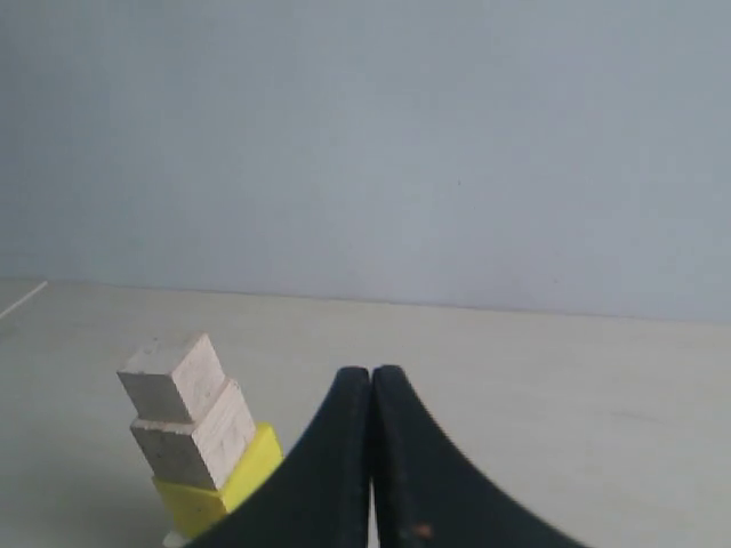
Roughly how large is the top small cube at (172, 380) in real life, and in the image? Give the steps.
Actual size ≈ 5.4 cm
Endpoints: (133, 400), (217, 359)
Size in the image = √((217 - 133)² + (400 - 359)²) = 93 px
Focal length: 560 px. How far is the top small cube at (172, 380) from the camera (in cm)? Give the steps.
Depth = focal length × actual size / size in the image = 560 × 5.4 / 93 = 32.5 cm
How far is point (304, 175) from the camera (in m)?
0.663
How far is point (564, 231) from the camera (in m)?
0.589
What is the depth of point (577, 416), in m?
0.524
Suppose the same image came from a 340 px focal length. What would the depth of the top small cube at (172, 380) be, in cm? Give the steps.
Depth = focal length × actual size / size in the image = 340 × 5.4 / 93 = 19.7 cm
